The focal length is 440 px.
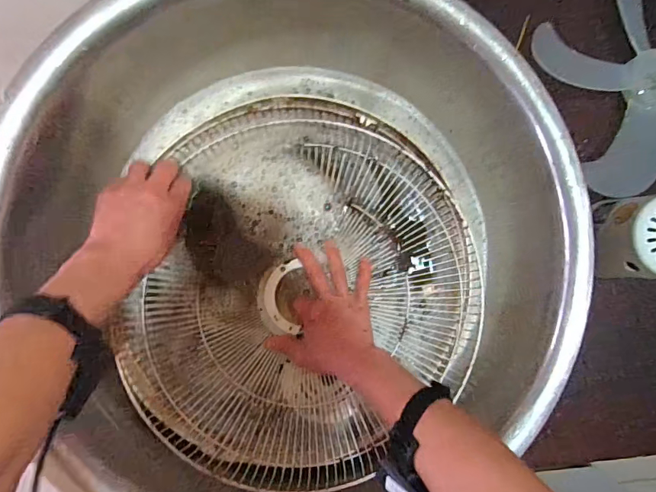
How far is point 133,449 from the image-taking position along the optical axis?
0.511m

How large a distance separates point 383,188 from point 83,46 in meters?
0.361

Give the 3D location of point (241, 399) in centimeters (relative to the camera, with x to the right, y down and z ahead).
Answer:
(-10.6, 19.3, 55.9)

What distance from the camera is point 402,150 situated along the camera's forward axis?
0.557 metres

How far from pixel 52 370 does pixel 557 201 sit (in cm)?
50.0

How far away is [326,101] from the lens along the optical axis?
0.566 metres

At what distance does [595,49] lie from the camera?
2.012 ft

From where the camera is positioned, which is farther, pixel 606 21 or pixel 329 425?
pixel 606 21

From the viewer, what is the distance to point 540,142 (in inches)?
18.37

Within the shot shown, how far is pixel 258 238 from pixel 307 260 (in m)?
0.071

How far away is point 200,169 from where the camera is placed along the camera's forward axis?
0.589 metres

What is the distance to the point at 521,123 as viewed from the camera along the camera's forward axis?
478 mm

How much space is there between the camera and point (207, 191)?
591mm

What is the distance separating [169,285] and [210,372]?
4.87 inches

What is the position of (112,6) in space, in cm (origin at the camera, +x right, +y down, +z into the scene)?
(-20.6, -23.2, 44.3)

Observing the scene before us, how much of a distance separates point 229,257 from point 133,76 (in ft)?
1.077

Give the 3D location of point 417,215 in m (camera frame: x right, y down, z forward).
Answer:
(0.121, -0.041, 0.577)

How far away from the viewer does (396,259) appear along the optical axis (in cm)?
58.0

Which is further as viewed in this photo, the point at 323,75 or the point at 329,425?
the point at 323,75

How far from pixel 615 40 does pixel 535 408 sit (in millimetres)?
536

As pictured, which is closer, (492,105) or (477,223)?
(492,105)
